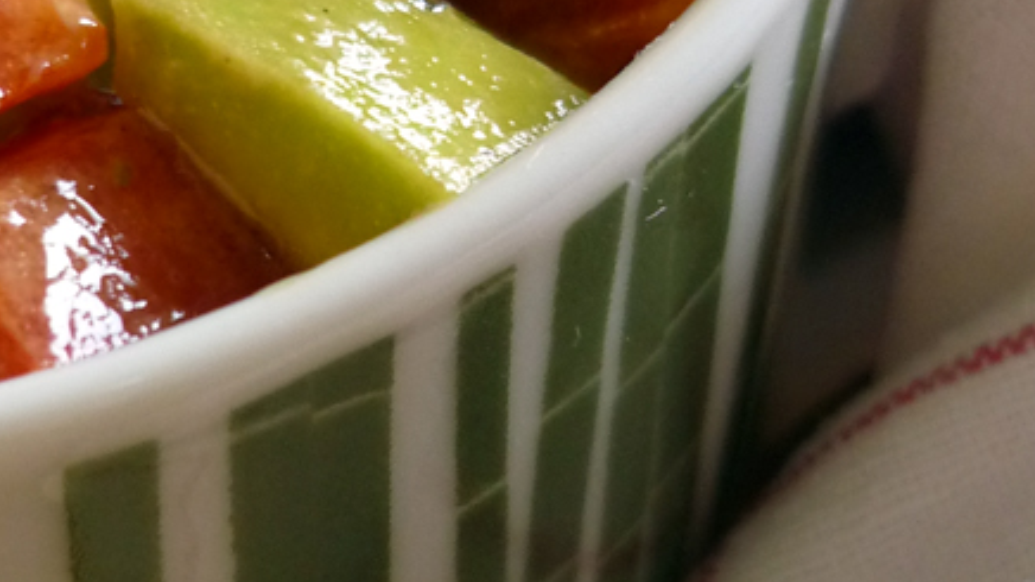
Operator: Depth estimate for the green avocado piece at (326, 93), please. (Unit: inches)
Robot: That's 6.4 inches.
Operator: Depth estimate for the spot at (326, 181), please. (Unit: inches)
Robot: That's 6.4 inches.
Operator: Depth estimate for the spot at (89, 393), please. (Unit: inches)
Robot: That's 5.9 inches.
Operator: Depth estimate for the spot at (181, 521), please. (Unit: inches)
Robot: That's 6.2 inches.
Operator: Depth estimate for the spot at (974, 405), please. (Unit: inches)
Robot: That's 8.0 inches.
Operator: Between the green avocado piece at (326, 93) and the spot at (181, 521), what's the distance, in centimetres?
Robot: approx 2.1 centimetres
